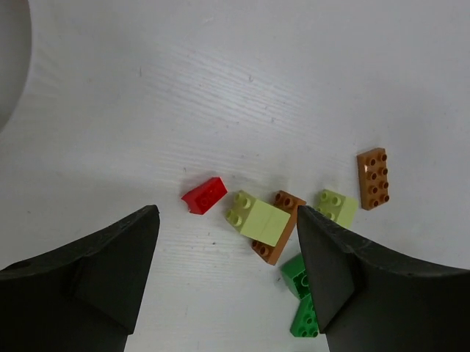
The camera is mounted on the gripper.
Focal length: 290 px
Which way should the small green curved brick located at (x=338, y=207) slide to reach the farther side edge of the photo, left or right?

left

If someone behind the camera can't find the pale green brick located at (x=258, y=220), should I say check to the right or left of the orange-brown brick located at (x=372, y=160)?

left

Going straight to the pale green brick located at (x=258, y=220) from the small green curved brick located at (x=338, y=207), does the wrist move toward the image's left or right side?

left

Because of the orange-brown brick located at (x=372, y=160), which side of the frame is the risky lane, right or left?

right

